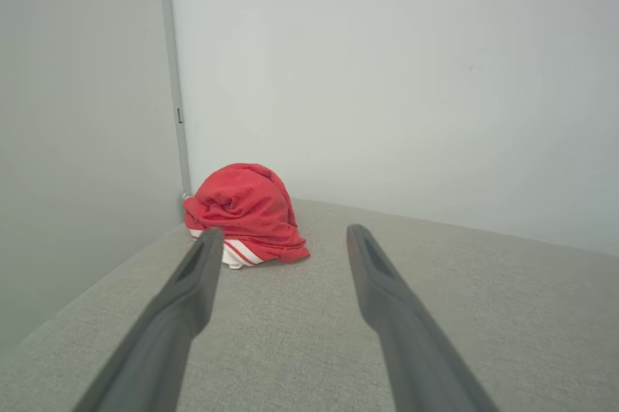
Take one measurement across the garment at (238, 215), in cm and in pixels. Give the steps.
Physical size: about 12.6 cm
Edges: (221, 168), (256, 263)
Size in the image = sqrt((256 - 221)^2 + (263 - 168)^2) = 101 px
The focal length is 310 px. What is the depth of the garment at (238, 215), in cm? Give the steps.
Depth = focal length * physical size / size in the image = 310 * 12.6 / 101 = 38.7 cm
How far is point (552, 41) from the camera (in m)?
0.53
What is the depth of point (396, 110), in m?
0.65
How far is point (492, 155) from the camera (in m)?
0.62
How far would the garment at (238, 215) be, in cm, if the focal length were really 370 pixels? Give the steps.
Depth = focal length * physical size / size in the image = 370 * 12.6 / 101 = 46.2 cm
